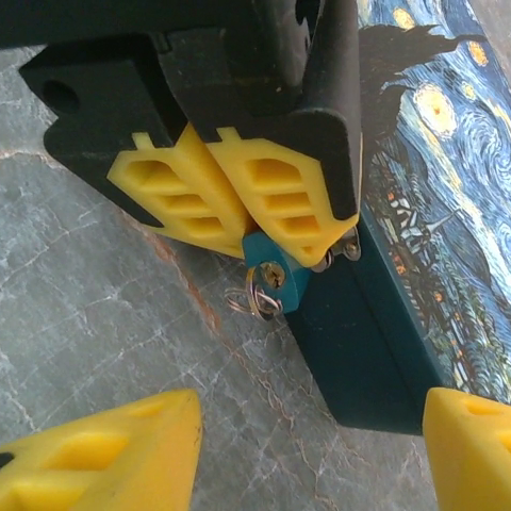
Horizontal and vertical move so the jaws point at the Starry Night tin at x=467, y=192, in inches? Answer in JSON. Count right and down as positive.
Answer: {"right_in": 2.3, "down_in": -0.9}
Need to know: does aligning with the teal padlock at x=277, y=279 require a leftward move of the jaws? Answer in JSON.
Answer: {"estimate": true}
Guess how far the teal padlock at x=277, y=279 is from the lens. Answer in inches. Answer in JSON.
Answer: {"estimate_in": 4.6}
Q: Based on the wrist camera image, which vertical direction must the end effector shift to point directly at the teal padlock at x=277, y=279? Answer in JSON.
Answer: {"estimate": "up"}
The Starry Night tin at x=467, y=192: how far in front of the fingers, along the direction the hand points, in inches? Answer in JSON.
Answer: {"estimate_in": 3.3}
